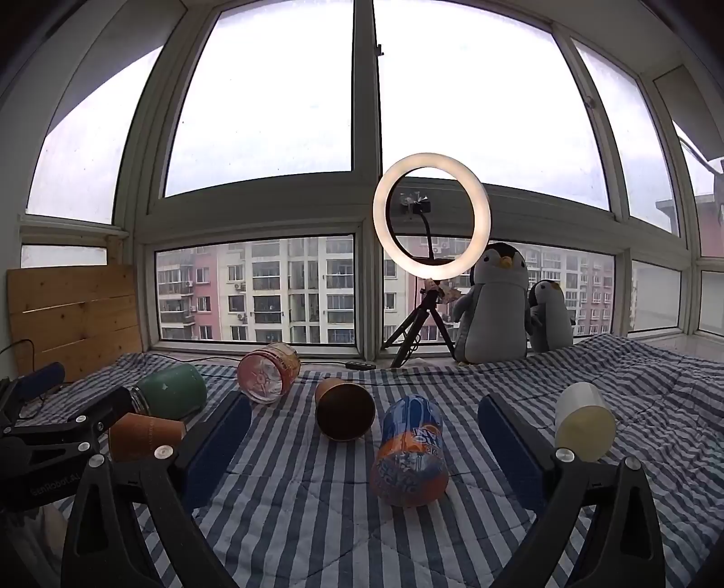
1. What is the depth value of the surface at (251, 221)?
roughly 0.623m
2. What is the depth value of the surface at (388, 160)?
roughly 0.642m
3. What is the depth value of the surface at (308, 440)?
roughly 0.311m
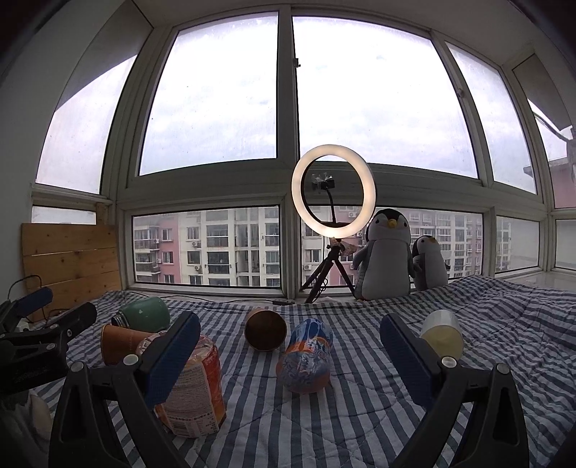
4. What is the depth value of the surface at (292, 349)?
roughly 0.246m
5. What is the depth value of the surface at (390, 212)?
roughly 0.637m
6. What is the depth value of the surface at (404, 246)?
roughly 0.613m
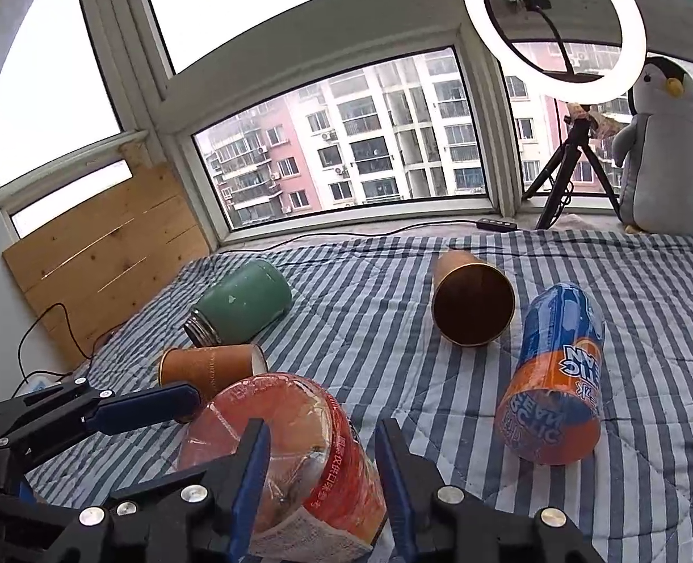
7. What is the depth value of the surface at (232, 328)?
roughly 0.369m
8. What is the depth value of the surface at (199, 430)?
roughly 0.143m
9. What is the depth value of the surface at (119, 260)?
roughly 0.618m
